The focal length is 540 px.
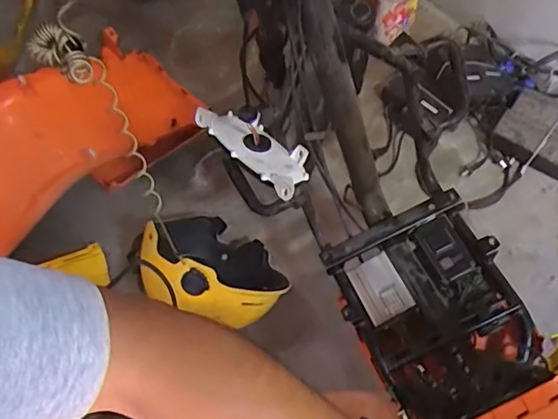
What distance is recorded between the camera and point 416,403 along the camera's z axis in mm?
699

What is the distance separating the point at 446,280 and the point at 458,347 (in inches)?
3.82

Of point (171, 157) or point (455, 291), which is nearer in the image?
point (455, 291)

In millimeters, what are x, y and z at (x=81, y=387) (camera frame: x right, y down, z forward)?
(-98, 88, 273)

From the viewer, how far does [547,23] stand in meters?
1.136

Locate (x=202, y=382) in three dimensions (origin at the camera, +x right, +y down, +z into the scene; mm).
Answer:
(-41, 93, 293)

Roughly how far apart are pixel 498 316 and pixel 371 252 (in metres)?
0.196

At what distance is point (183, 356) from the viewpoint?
299mm

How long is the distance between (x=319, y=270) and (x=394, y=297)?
272 millimetres

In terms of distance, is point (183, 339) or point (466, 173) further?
point (466, 173)

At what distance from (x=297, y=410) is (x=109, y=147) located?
30.10 inches

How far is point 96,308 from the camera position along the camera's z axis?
0.923ft

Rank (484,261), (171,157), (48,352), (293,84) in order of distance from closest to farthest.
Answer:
(48,352) → (293,84) → (484,261) → (171,157)

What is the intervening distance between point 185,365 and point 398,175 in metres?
0.904

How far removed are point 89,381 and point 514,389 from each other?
1.844ft

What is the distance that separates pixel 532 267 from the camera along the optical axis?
1.019 meters

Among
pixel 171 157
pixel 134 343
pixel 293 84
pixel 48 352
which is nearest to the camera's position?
pixel 48 352

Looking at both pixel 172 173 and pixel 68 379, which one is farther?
pixel 172 173

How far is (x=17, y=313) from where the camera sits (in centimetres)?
25.8

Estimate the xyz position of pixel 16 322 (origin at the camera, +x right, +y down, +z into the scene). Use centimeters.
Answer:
(-12.1, 5.2, 25.5)

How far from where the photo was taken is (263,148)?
54.8cm

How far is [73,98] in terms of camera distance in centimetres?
96.6

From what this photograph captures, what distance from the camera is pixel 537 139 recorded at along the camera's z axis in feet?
3.653
